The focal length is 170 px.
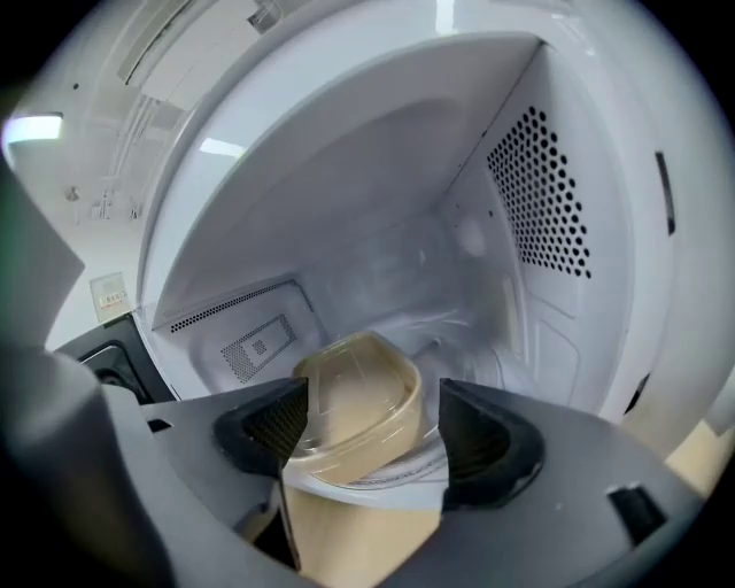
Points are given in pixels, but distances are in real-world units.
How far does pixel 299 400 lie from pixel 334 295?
249 millimetres

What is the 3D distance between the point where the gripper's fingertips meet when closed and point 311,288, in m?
0.246

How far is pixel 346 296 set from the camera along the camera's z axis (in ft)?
1.021

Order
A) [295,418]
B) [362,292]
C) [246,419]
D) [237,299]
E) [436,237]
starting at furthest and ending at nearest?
[362,292], [436,237], [237,299], [295,418], [246,419]

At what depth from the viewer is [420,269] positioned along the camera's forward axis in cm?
26.8

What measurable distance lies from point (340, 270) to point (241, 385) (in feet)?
0.750

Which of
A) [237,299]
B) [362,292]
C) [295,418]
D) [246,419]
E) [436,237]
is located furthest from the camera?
[362,292]

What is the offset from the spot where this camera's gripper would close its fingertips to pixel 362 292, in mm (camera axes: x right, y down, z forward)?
(-6, -59, 196)

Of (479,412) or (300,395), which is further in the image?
(300,395)

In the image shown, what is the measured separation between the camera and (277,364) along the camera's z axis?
246 mm

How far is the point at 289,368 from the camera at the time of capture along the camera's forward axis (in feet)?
0.861

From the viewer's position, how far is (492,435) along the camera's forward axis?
1.56 inches

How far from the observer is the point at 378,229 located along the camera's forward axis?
243mm

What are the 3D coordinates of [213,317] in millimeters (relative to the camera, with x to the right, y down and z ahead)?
(-181, 25, 161)

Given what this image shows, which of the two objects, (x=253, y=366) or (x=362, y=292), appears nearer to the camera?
(x=253, y=366)

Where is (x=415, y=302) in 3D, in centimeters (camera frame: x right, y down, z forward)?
(7.6, 1.1, 28.5)

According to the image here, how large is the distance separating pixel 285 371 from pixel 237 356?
0.087 metres

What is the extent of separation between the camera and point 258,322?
0.230m

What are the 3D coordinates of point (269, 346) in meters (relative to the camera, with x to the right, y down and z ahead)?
(-0.154, 0.078, 0.241)

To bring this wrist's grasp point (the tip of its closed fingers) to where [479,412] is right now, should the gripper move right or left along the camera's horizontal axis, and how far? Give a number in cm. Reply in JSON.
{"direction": "right", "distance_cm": 4.5}

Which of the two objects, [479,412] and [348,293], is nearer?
[479,412]

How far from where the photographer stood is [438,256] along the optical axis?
0.254m

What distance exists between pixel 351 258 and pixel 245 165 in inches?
9.34

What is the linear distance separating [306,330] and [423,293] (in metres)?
0.226

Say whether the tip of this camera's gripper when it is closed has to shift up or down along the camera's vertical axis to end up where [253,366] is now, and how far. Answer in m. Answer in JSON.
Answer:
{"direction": "down", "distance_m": 0.045}

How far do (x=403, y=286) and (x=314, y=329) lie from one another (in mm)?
192

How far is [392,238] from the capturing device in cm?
26.4
